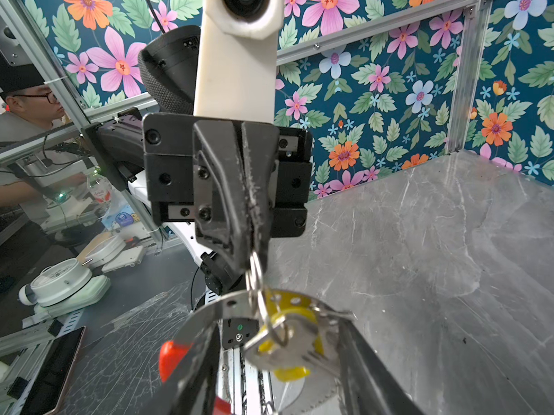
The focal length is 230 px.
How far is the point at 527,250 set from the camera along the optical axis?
439 mm

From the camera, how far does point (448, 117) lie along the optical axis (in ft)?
2.459

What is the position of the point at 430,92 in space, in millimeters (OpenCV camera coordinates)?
(466, -328, 699)

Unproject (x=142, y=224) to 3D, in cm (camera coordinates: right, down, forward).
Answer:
(-44.4, 5.3, 77.5)

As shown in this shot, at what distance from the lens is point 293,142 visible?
6.19 inches

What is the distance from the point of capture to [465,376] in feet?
1.085

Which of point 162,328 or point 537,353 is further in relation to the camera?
point 162,328

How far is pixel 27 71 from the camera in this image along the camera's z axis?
57.9 centimetres

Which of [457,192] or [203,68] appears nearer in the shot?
[203,68]

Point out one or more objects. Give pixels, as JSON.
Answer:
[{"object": "red-sleeved grey hoop", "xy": [217, 305]}]

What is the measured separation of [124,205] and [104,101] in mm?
299

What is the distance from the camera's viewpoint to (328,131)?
2.325 ft

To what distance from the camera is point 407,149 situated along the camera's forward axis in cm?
78.6

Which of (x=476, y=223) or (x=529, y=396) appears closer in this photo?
(x=529, y=396)

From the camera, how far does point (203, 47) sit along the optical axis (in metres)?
0.119

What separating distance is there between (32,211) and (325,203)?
1.295m

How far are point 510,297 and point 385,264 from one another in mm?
193

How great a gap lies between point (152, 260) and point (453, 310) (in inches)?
28.67
